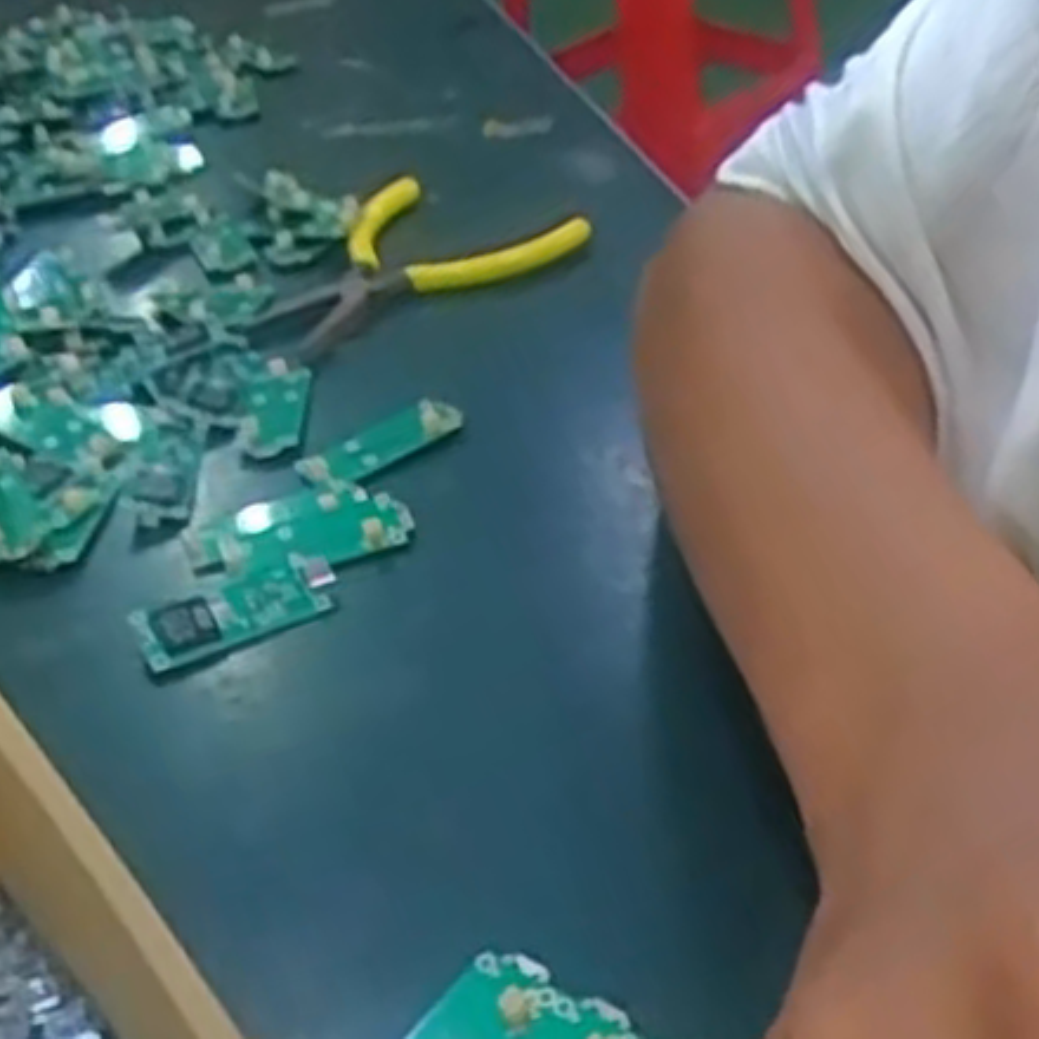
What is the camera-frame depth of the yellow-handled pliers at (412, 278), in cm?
58.1
